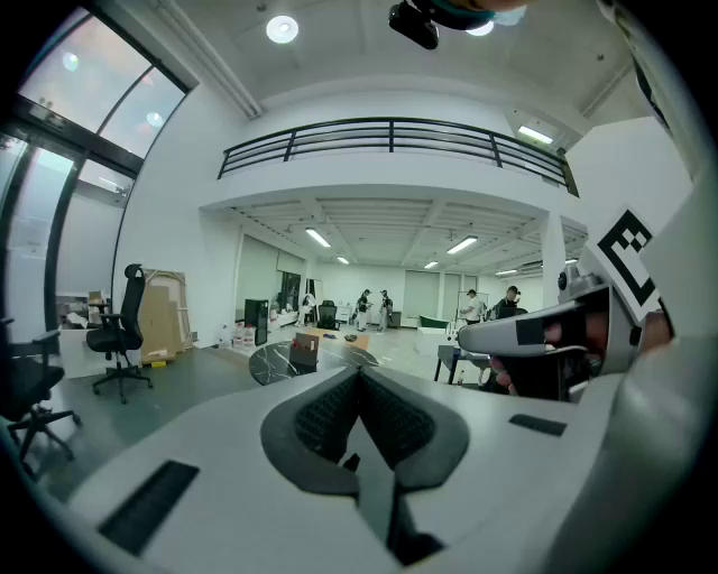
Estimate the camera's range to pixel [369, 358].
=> approx. 115 cm
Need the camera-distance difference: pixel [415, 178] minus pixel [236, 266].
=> approx. -165 cm
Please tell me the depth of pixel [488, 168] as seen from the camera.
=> approx. 158 cm
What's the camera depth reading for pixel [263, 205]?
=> approx. 286 cm
